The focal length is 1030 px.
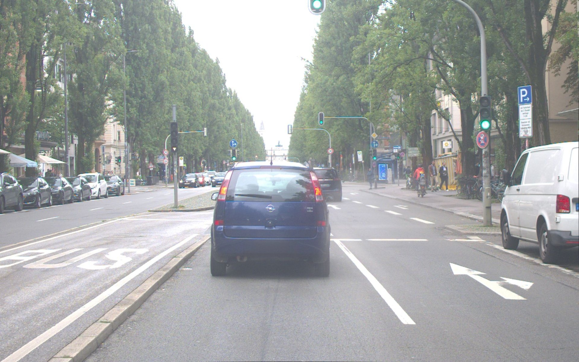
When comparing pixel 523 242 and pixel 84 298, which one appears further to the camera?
pixel 523 242

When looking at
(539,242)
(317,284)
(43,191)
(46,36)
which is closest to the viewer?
(317,284)

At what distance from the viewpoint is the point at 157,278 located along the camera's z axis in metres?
13.3

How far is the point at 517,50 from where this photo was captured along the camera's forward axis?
43003 mm

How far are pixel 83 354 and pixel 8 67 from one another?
48748mm

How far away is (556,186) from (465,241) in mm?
5269

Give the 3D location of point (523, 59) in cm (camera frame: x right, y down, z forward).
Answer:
(886, -440, 3887)

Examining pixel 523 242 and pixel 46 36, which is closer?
pixel 523 242

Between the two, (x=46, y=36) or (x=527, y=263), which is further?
(x=46, y=36)

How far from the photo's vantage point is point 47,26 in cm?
6725

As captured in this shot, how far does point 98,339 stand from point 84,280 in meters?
4.68

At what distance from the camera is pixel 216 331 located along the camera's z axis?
966 cm

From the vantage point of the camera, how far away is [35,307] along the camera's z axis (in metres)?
10.6

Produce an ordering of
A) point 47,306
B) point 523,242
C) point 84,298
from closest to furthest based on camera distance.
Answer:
point 47,306 < point 84,298 < point 523,242

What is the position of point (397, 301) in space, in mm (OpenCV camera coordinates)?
(1265, 1418, 11858)

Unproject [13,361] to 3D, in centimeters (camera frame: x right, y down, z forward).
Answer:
(-200, 133, 753)

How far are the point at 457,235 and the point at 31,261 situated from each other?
1103 centimetres

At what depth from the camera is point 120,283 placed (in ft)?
41.8

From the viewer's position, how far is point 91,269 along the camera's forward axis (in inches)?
569

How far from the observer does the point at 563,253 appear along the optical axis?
53.4ft

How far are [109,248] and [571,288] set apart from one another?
844 centimetres

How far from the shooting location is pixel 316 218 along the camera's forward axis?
13.7m

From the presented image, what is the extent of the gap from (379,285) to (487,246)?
7600mm
